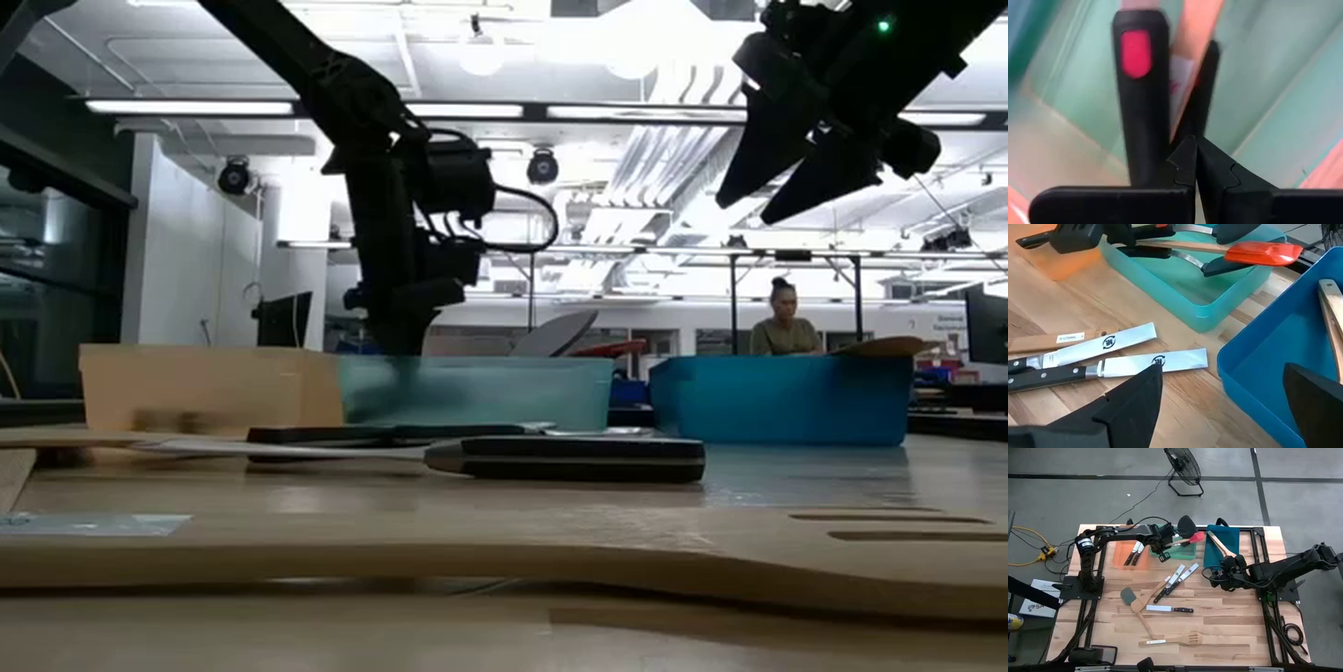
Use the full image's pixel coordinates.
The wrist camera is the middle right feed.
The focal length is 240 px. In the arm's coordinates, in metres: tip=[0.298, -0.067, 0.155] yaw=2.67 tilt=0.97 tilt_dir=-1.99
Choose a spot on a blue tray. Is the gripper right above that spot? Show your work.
Blue tray: at (1280, 346)
Where the gripper would land: (1227, 443)
Offset right in the picture: about 0.075 m
Offset up in the picture: about 0.119 m
Picture right, in the arm's axes = (cos(yaw), sin(yaw)) = (cos(2.67), sin(2.67)) = (-0.891, 0.454)
Picture up, in the arm's axes = (-sin(yaw), cos(yaw)) = (-0.454, -0.891)
Move = offset right * picture right + offset up * picture up = 0.075 * (-0.891, 0.454) + 0.119 * (-0.454, -0.891) = (-0.121, -0.072) m
Target = tip + move = (0.298, -0.067) + (-0.121, -0.072) = (0.177, -0.139) m
Length of the move = sqrt((-0.121)^2 + (-0.072)^2) = 0.141 m
Lined up (within 0.02 m)? 0.141 >= 0.02, so no
